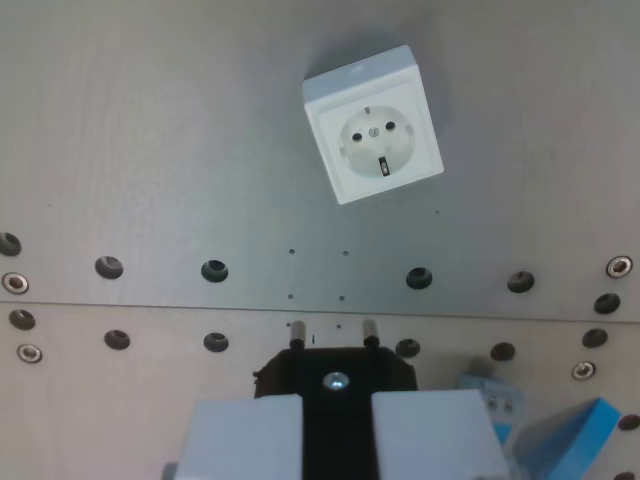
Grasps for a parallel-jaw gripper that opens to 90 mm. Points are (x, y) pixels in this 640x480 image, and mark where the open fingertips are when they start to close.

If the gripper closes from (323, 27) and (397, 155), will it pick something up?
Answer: No

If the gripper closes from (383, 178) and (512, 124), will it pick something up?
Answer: No

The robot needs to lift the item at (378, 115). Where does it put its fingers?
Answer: [[302, 145], [442, 98]]

